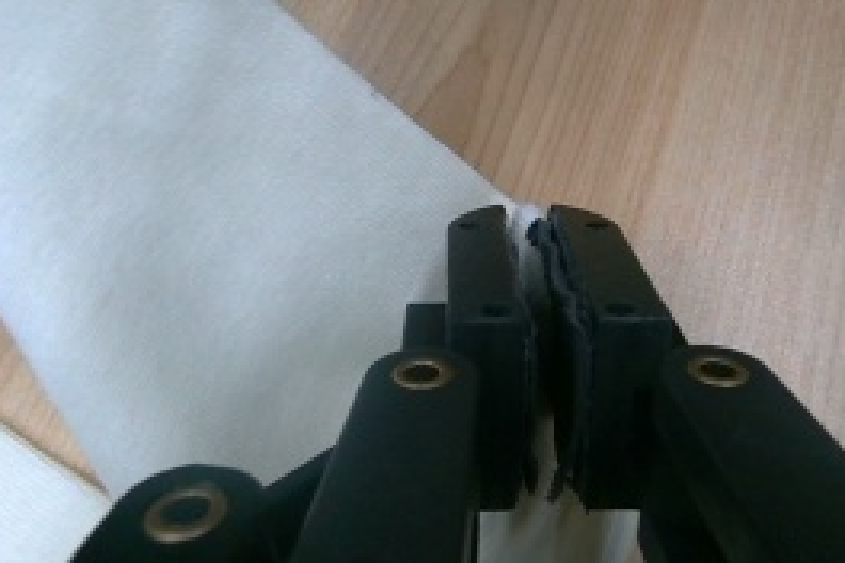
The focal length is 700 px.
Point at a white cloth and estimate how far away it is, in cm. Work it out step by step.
Location: (190, 199)
Opposite edges: (23, 351), (287, 13)
Size in the image = sqrt((287 - 23)**2 + (351 - 13)**2) = 429 px
Actual size ~ 5.1 cm
Depth = focal length * actual size / size in the image = 700 * 5.1 / 429 = 8.3 cm
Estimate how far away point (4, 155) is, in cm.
7.8
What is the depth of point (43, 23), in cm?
8.0
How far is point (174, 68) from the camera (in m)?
0.08
